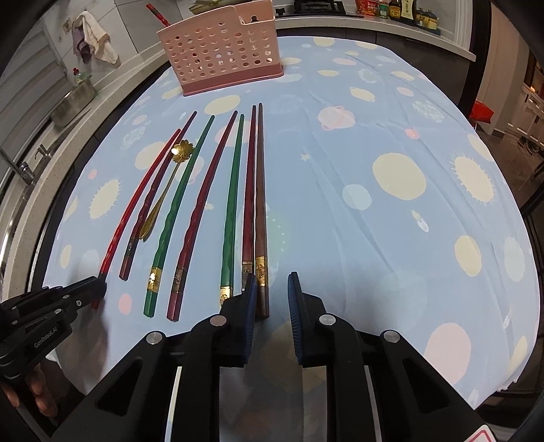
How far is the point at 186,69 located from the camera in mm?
256

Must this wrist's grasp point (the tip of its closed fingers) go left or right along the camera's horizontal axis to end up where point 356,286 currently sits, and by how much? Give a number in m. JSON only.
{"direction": "right", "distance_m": 0.051}

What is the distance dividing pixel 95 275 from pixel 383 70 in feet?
1.739

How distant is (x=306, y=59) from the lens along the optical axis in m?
0.308

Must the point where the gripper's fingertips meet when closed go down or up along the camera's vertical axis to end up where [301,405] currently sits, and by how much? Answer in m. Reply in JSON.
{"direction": "down", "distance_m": 0.068}

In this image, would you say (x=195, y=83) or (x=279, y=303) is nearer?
(x=279, y=303)

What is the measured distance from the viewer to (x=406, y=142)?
0.566 ft

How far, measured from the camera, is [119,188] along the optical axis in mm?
210

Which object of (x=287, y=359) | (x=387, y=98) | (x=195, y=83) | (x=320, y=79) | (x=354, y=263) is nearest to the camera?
(x=287, y=359)

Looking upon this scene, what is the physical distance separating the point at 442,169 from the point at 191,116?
31.4 cm

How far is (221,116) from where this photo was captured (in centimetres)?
23.5

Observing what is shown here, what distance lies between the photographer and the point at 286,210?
0.156 m

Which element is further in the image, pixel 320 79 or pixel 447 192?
pixel 320 79

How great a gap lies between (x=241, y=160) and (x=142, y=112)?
30.4cm

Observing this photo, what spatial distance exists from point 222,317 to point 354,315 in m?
0.081

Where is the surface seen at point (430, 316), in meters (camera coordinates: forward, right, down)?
(0.101, 0.104, 0.058)

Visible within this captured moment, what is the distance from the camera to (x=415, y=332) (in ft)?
0.327

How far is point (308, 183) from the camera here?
0.164m

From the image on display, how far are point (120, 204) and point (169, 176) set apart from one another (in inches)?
2.86

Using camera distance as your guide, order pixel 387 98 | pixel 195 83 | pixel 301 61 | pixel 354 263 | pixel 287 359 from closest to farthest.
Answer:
pixel 287 359
pixel 354 263
pixel 387 98
pixel 195 83
pixel 301 61

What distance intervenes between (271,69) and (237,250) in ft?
0.985

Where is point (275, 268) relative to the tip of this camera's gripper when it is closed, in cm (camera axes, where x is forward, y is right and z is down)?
(0.7, 0.0, -1.1)

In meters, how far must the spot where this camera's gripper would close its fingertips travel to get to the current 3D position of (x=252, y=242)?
0.035

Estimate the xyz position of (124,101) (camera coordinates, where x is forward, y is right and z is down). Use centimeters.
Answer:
(39.8, -41.5, -35.7)

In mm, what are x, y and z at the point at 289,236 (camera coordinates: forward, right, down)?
(146, 11, 5)

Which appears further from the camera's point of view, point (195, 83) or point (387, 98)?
point (195, 83)

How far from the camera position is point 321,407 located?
0.291ft
